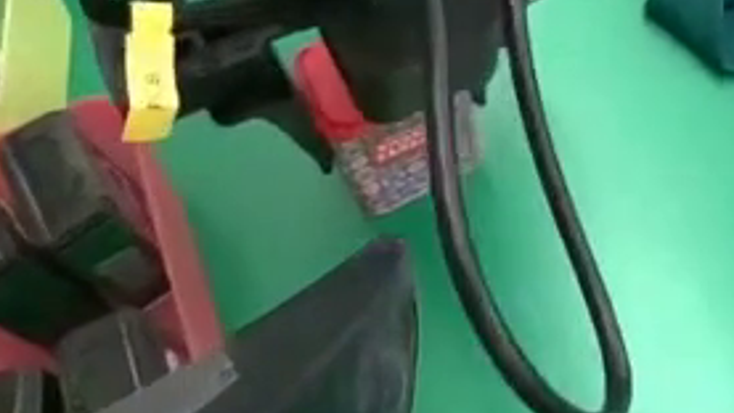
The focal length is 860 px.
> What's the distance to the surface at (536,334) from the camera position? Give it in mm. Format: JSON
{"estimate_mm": 381}
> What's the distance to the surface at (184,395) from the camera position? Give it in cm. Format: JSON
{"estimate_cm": 7}
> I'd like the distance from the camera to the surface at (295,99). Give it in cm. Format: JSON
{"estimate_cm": 32}
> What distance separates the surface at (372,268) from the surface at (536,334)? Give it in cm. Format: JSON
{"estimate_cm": 30}
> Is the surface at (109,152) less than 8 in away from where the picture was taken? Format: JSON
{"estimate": false}
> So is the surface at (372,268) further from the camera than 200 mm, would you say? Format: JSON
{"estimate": false}
